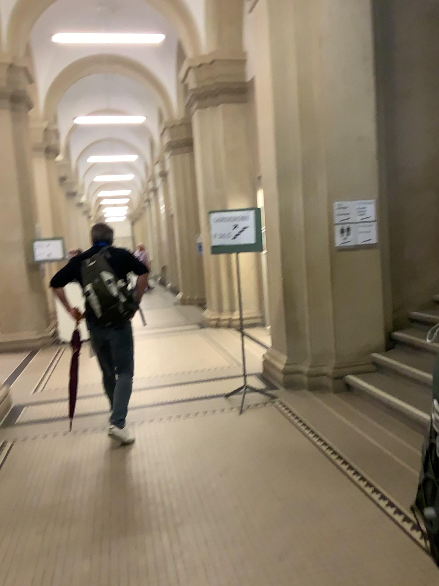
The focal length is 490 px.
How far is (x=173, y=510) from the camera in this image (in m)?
2.77

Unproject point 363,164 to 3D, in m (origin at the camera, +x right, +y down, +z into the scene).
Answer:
(1.38, -1.22, 4.68)

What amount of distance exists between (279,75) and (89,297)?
289 centimetres

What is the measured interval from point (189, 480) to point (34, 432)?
175 cm

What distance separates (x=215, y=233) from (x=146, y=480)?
2221 millimetres

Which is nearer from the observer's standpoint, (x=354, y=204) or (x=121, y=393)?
(x=121, y=393)

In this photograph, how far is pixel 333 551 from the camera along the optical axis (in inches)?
90.8

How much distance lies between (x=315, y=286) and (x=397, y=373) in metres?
1.11

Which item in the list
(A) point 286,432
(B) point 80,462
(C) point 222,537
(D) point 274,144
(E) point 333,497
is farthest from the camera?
(D) point 274,144

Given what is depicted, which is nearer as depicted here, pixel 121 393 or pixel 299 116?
pixel 121 393

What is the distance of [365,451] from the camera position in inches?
132

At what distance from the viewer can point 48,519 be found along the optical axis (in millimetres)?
2785

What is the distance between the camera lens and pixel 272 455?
341 centimetres

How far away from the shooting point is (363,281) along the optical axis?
15.7 feet

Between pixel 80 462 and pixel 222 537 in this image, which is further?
pixel 80 462

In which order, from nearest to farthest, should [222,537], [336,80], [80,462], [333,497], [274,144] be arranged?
[222,537] → [333,497] → [80,462] → [336,80] → [274,144]

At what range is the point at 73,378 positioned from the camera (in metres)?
4.50

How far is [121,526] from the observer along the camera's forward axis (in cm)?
266

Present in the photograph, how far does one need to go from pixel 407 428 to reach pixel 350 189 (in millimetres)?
2246

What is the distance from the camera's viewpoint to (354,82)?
14.9 ft

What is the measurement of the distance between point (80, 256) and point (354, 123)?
2.82 meters

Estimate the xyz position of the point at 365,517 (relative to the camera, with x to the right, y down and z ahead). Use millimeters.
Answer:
(772, 1198, 2580)

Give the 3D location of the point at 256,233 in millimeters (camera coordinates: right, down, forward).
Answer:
(320, -518, 4363)
